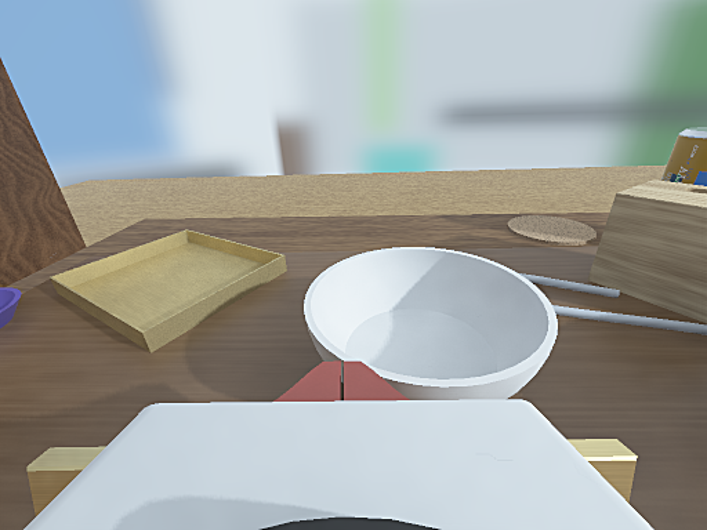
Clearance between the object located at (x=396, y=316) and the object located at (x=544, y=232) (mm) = 176
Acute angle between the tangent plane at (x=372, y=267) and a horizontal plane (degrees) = 78
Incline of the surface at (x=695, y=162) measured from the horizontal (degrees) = 90
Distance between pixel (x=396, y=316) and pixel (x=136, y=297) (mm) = 224
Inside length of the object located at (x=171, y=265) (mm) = 155
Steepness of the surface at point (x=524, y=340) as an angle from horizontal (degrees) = 66
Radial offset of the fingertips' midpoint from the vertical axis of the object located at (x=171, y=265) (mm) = 240
